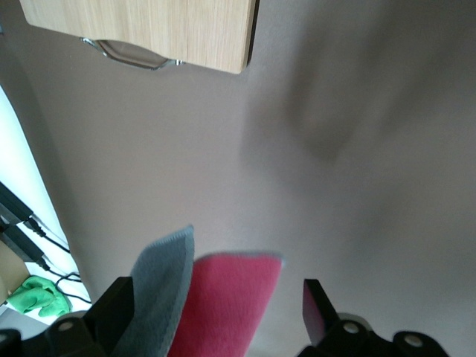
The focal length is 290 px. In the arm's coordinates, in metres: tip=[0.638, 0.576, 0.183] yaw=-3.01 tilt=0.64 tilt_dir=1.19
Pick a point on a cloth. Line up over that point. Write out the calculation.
Cloth: pixel (224, 305)
Where the gripper would land: (286, 135)
Gap right in the image ≈ 0.003 m
Gap up in the image ≈ -0.019 m
Image right, in the arm's axes = (cos(yaw), sin(yaw)) = (cos(-3.01), sin(-3.01)) = (-0.991, -0.131)
Image up, in the arm's axes = (-sin(yaw), cos(yaw)) = (0.131, -0.991)
Move = gap right * image right + gap up * image up = 0.003 * (-0.991, -0.131) + (-0.019) * (0.131, -0.991) = (-0.005, 0.018) m
Target = tip + move = (0.638, 0.576) + (-0.005, 0.018) = (0.633, 0.594) m
Distance to move = sqrt((-0.005)^2 + 0.018^2) = 0.019 m
Already lined up (within 0.02 m)? 0.019 < 0.02, so yes
